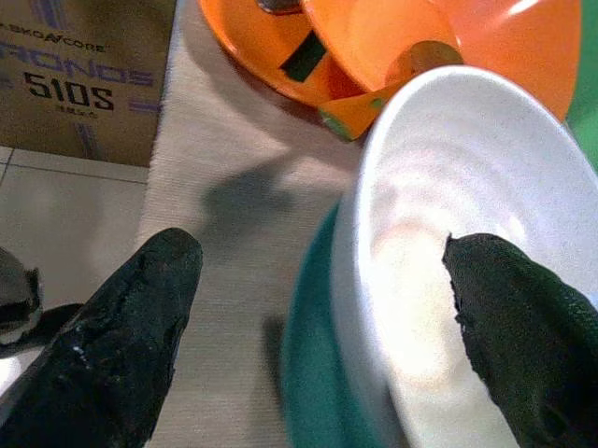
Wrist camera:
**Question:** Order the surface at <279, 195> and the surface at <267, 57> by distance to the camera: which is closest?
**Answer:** The surface at <279, 195>, it seems.

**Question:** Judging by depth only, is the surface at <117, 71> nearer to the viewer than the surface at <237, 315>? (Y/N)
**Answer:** N

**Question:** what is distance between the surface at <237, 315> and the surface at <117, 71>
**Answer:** 60.6 cm or so.

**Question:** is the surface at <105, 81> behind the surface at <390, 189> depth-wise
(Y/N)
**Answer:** Y

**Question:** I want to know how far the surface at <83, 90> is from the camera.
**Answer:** 64.6 cm.

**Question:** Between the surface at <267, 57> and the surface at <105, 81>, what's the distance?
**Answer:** About 53.8 cm.

